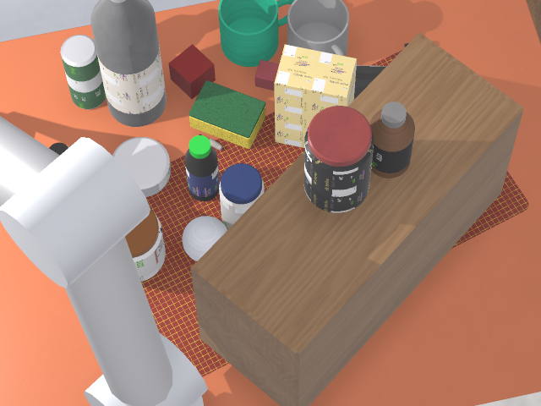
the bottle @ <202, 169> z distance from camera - 2.3 metres
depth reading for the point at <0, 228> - 2.4 metres
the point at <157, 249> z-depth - 2.3 metres
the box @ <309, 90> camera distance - 2.3 metres
